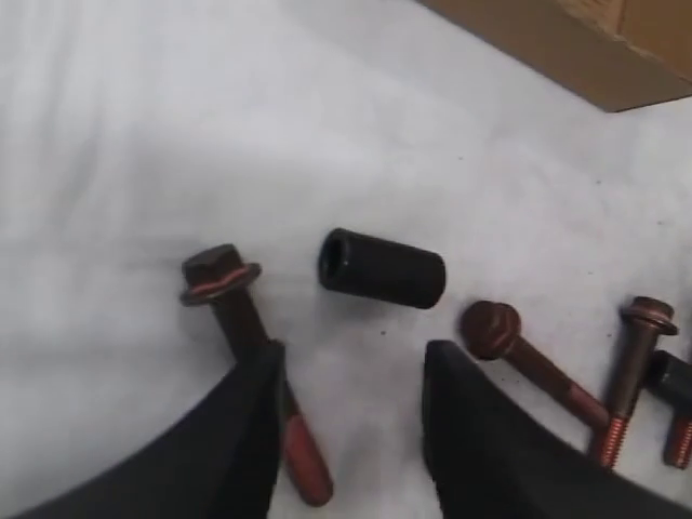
distance from camera to pixel (65, 433)? In centimetres, please. 12.3
Estimate the distance from the camera to pixel (150, 413). In centimetres, please. 13.2
For this photo, is pixel (282, 302) or pixel (458, 163) closer to the camera? pixel (282, 302)
